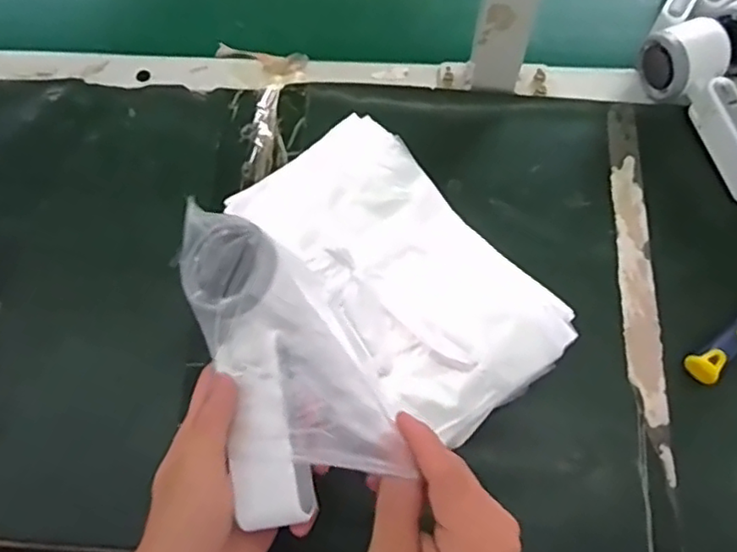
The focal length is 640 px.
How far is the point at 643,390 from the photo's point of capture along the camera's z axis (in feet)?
1.596

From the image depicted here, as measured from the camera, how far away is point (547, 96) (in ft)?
1.925

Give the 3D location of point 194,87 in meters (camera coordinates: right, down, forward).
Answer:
(-0.164, -0.178, 0.604)

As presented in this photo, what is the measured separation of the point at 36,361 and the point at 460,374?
341 millimetres

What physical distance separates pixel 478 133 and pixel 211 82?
25.5 cm

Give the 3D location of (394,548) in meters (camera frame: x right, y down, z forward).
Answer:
(0.013, 0.136, 0.316)

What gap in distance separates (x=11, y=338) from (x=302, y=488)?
1.046ft

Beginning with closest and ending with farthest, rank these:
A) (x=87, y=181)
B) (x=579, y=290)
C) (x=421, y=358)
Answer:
(x=421, y=358) < (x=579, y=290) < (x=87, y=181)

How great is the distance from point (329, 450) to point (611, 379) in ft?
0.845

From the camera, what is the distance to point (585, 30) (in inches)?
24.73

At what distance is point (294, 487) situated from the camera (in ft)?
1.086

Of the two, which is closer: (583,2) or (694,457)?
(694,457)

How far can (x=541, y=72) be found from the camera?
1.976ft

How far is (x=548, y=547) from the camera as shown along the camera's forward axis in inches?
17.24

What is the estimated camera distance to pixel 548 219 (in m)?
0.544

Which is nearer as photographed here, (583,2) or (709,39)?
(709,39)

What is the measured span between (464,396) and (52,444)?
324mm

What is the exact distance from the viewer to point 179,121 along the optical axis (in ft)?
1.948

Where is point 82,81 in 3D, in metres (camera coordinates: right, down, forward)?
(-0.268, -0.182, 0.599)

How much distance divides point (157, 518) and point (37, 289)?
0.282 meters

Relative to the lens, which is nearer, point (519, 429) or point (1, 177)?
point (519, 429)

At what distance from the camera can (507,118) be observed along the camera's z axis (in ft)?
1.879

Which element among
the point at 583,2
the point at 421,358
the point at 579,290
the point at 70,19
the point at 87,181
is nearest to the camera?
the point at 421,358
